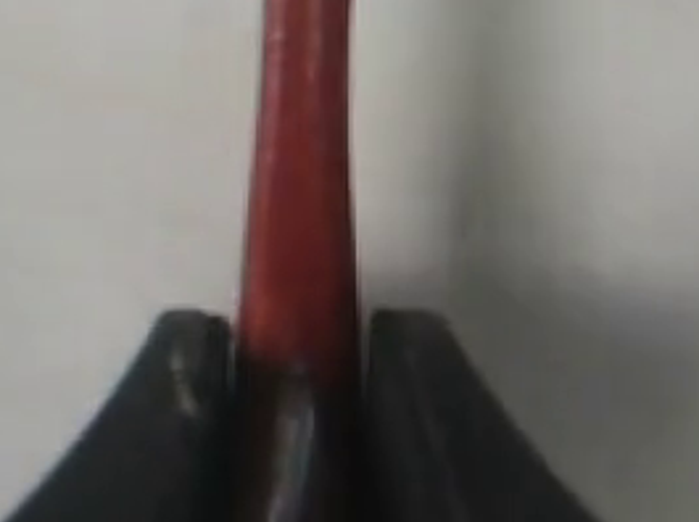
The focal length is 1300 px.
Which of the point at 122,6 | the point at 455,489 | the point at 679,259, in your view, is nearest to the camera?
the point at 455,489

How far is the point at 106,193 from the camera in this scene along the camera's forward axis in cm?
13.2

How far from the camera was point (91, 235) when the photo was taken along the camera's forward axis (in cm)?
13.4

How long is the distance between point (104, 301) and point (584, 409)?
56 mm

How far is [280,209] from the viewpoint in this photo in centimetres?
10.4

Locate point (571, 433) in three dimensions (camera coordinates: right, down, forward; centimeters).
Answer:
(2.5, 1.9, 15.5)

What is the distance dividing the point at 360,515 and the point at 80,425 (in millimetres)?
44

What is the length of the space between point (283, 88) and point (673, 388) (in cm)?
7.4

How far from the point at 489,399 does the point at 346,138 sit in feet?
0.076

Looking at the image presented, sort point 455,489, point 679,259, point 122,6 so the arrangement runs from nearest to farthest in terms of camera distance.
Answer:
point 455,489
point 122,6
point 679,259

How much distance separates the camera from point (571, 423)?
6.07 inches

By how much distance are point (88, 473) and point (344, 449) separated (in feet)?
0.083

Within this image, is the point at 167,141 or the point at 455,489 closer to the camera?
the point at 455,489

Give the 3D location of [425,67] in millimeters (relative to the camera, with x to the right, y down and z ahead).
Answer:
(8, -20, 132)

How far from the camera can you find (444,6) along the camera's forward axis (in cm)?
12.9

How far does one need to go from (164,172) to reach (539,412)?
0.171 feet

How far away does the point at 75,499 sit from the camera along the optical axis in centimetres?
8.6

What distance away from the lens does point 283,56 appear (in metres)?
0.101

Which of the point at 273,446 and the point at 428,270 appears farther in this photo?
the point at 428,270

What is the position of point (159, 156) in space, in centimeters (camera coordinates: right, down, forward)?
(-1.9, -1.0, 13.1)

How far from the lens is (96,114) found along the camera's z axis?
0.128 meters

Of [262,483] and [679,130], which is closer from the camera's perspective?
[262,483]

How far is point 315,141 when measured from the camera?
103mm
